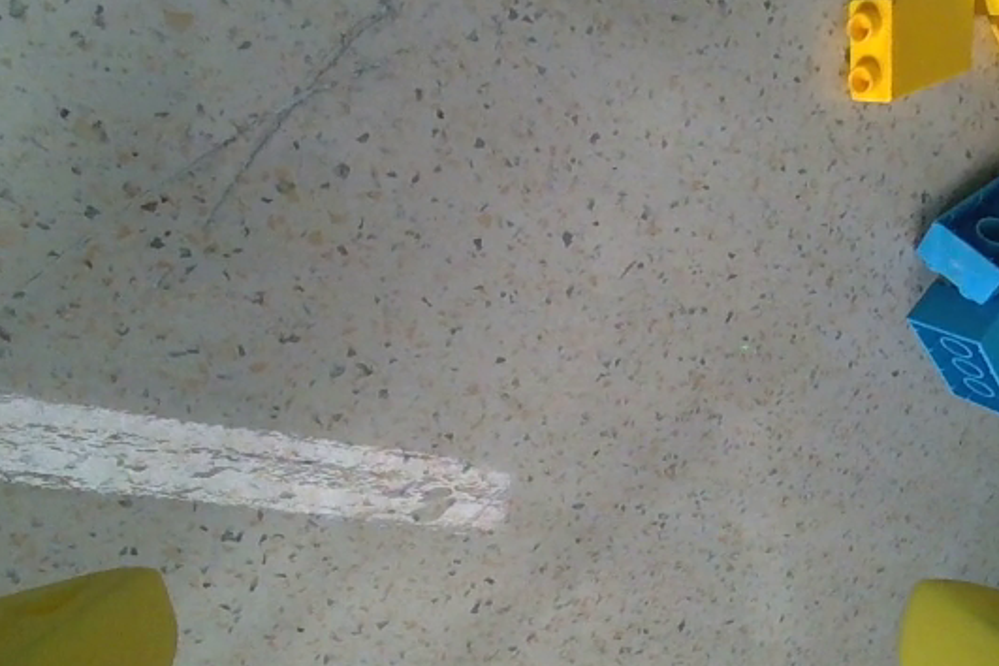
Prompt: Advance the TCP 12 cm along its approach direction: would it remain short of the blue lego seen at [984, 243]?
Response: yes

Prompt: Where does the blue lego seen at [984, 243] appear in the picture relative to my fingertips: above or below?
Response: above

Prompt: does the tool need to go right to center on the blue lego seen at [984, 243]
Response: yes

